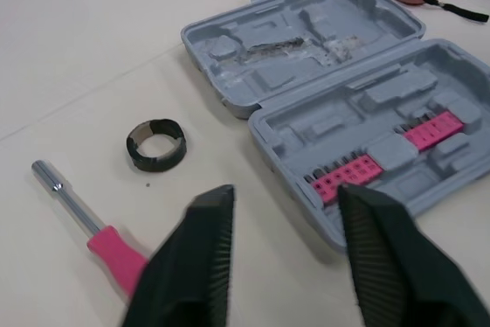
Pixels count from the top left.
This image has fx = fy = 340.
The true width of the black tape roll at <167, 127> is 4 centimeters.
From the lens, the case at <327, 67> is about 31 centimeters away.
Between the black tape roll at <167, 127> and the pink screwdriver at <126, 264>, the greater distance from the camera belongs to the black tape roll.
